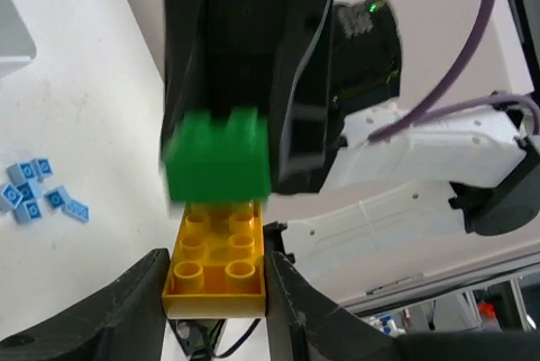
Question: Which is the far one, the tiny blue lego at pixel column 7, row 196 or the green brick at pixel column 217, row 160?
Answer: the tiny blue lego

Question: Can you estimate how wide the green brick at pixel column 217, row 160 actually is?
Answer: 35 millimeters

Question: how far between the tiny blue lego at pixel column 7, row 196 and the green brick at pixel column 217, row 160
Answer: Around 240 millimeters, point to point.

